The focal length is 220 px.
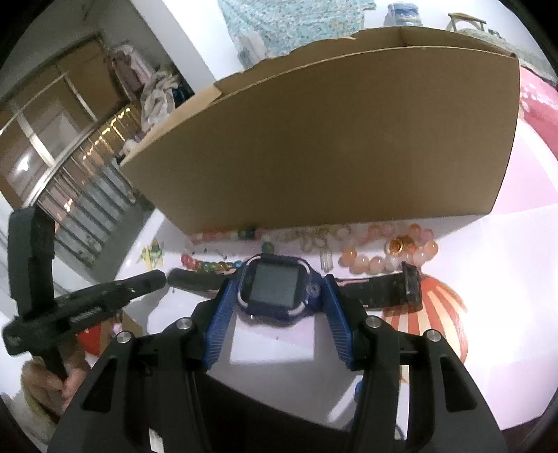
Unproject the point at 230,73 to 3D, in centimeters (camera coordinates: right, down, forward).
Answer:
(-40.4, -135.7, 145.8)

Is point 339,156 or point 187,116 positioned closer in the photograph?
point 339,156

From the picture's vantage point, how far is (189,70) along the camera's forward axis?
50.77 inches

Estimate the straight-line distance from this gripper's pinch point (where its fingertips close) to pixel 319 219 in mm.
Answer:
59

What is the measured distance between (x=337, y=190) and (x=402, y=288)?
6.9 cm

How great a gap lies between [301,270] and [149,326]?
0.170 metres

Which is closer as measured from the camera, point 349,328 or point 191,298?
point 349,328

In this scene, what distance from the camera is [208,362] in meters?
0.063

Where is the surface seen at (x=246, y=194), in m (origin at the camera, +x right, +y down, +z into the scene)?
(-0.021, -0.025, 0.148)

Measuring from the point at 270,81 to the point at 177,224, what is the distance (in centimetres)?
18.7

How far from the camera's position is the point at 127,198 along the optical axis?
79.52 inches

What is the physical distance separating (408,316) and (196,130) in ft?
0.519

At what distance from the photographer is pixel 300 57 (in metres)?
0.220

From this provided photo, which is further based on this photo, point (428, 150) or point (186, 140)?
point (186, 140)

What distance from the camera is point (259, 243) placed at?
7.02 inches

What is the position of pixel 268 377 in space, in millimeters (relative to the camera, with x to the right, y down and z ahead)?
(-5, 90, 109)

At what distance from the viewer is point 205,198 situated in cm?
16.4

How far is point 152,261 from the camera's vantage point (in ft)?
0.778

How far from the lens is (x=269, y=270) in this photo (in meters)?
0.136

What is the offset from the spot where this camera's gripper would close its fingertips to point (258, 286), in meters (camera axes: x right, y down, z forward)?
(-0.013, -0.001, 0.003)

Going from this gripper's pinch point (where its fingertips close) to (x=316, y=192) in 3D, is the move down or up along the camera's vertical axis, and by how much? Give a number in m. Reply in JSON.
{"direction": "up", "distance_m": 0.060}

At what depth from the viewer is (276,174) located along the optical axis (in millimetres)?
126

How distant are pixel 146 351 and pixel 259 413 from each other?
8.6 cm

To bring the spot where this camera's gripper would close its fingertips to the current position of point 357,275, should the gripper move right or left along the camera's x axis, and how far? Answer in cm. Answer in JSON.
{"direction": "right", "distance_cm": 4.9}

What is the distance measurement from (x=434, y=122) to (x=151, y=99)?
220.4 centimetres

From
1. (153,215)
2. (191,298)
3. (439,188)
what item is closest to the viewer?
(439,188)

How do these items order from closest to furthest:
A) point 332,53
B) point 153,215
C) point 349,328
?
point 349,328 → point 332,53 → point 153,215
